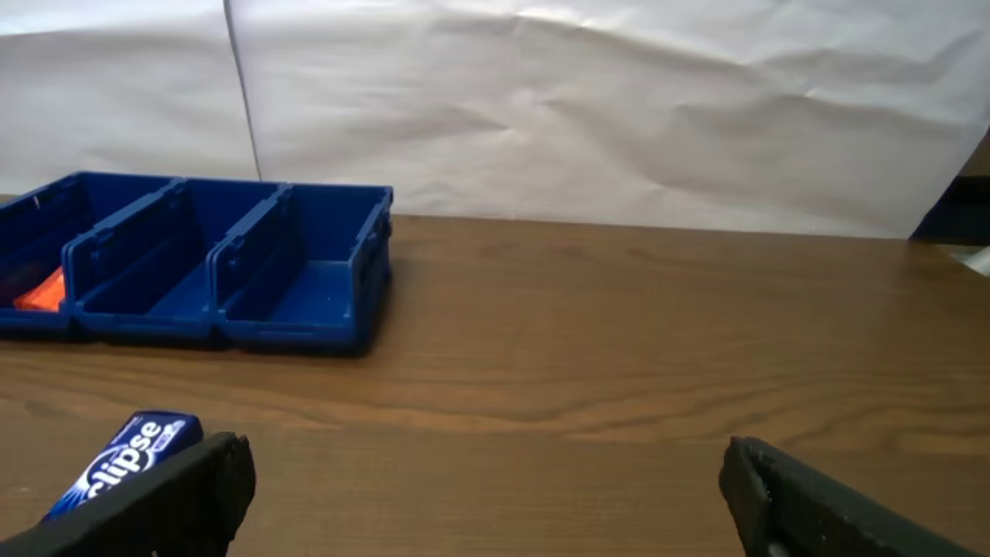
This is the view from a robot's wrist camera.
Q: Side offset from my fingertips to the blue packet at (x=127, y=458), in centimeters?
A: Approximately 19.3 centimeters to the left.
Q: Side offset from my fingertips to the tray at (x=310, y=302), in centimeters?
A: Approximately 17.5 centimeters to the left.
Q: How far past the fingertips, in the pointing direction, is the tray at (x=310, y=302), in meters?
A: 0.269 meters along the approach axis.
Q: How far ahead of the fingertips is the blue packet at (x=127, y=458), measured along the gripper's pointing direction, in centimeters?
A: I'd say 8.3 centimeters.
